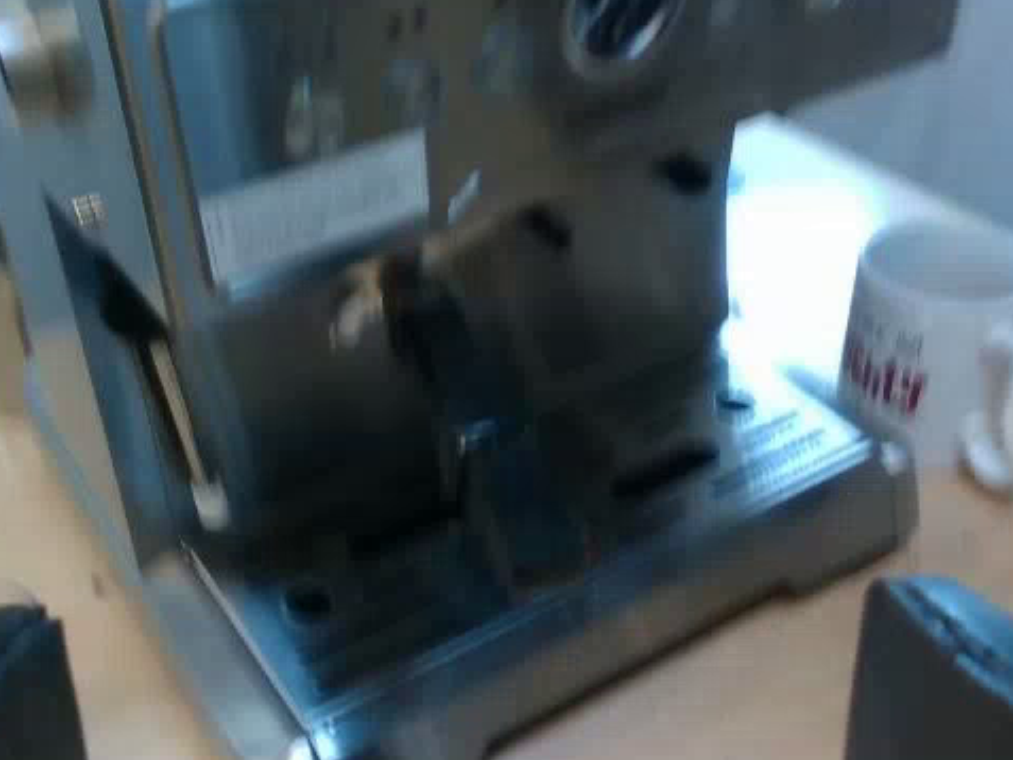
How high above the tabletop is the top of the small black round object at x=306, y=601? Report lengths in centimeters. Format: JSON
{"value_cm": 5.6}
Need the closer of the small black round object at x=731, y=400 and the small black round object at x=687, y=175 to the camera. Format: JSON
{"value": "small black round object at x=687, y=175"}
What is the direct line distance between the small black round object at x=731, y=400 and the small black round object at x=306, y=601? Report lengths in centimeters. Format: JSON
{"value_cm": 22.1}
